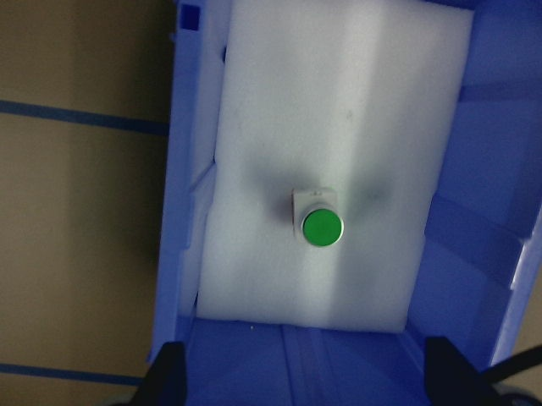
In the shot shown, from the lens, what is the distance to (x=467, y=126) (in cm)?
30.8

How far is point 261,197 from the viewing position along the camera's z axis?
33.3 cm

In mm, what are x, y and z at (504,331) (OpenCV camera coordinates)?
(152, 86, 257)

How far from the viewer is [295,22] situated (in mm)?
301

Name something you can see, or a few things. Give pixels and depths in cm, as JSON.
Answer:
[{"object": "blue bin", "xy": [474, 255], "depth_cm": 28.7}]

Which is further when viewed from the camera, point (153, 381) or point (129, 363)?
point (129, 363)

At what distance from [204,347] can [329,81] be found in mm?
240

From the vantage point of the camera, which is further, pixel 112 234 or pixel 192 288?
pixel 112 234

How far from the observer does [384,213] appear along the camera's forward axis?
0.342m

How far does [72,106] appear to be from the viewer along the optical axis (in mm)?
313

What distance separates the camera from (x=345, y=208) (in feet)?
1.114

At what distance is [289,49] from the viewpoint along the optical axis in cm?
30.6

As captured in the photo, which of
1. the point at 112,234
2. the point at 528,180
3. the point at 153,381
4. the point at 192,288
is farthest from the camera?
the point at 112,234

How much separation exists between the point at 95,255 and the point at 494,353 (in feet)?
1.053

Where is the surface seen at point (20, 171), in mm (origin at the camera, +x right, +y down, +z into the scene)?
(-211, -26, 325)

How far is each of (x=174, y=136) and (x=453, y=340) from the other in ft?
0.841

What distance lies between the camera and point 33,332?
35.9 centimetres

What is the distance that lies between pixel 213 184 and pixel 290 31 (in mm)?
134
